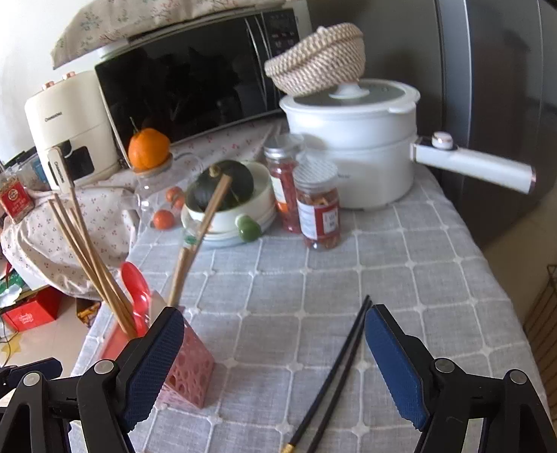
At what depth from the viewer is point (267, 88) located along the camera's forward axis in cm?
58.3

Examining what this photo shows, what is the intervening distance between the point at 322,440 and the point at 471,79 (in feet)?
1.910

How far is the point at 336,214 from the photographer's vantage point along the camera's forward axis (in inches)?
14.78

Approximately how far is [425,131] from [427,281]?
382 mm

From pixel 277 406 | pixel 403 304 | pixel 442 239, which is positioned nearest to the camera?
pixel 277 406

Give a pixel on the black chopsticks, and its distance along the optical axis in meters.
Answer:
[330,372], 0.256 meters

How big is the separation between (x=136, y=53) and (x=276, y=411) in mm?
647

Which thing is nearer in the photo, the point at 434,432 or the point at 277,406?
the point at 434,432

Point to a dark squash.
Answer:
(229, 196)

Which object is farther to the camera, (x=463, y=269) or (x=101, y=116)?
(x=101, y=116)

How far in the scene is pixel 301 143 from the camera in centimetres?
36.6

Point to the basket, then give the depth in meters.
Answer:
(187, 373), 0.231 meters

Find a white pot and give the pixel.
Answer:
(353, 146)

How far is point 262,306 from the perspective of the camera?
345mm

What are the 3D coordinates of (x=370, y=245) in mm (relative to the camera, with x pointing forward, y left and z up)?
(392, -135, -27)

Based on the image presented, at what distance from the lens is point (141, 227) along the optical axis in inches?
22.64

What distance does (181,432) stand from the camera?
219mm

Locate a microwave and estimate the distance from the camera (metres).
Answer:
(199,78), 0.521 metres

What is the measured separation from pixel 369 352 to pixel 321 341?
0.186ft

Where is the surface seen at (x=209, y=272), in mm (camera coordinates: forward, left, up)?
(409, 105, -70)

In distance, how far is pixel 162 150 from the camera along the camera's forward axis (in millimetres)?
456

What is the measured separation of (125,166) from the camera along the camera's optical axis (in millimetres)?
632
